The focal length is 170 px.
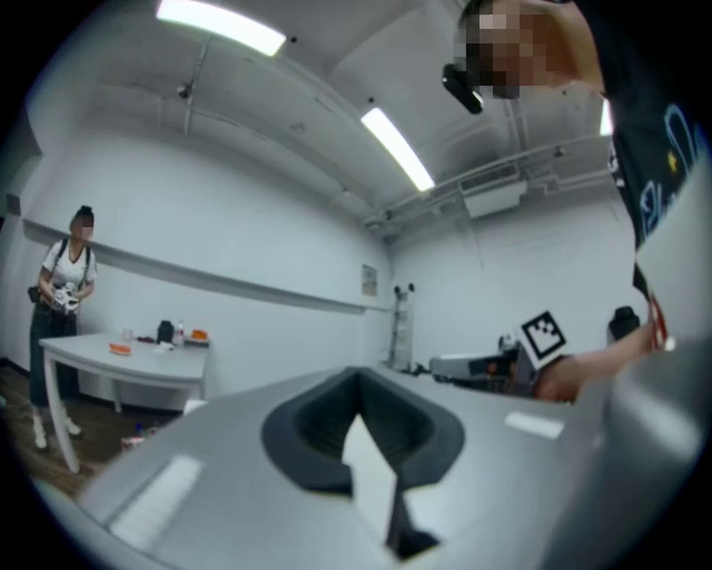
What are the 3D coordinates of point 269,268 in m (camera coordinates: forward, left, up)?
(1.811, 1.010, 0.183)

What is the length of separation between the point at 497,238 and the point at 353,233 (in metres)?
2.527

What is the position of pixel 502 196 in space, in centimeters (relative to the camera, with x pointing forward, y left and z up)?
(189.0, -219.3, 133.5)

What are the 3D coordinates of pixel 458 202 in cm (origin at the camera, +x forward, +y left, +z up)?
(278.3, -198.0, 161.0)

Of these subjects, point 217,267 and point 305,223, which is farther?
point 305,223

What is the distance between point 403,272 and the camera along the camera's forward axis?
3.451 metres

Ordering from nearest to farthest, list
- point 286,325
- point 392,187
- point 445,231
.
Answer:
point 286,325 < point 392,187 < point 445,231

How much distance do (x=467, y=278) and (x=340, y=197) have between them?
245.3 centimetres

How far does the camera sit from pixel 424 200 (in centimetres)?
266.5

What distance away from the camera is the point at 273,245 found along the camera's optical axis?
1876 millimetres

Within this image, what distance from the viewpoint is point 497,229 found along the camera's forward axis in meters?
2.292

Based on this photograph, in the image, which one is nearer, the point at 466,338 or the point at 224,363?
the point at 224,363

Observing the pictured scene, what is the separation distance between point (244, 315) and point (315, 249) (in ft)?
4.135

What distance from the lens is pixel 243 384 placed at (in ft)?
4.745

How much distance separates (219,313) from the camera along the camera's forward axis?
1430 mm

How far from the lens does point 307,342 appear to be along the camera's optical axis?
2114 millimetres

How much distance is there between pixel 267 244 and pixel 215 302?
86.8 cm

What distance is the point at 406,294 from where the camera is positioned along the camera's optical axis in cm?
325.2

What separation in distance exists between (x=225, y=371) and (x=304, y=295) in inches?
49.78

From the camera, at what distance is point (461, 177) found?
1940mm

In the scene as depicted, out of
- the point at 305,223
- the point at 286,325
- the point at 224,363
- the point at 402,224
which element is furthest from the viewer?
the point at 402,224

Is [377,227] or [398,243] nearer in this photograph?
[377,227]

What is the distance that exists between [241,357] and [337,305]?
1.489 meters
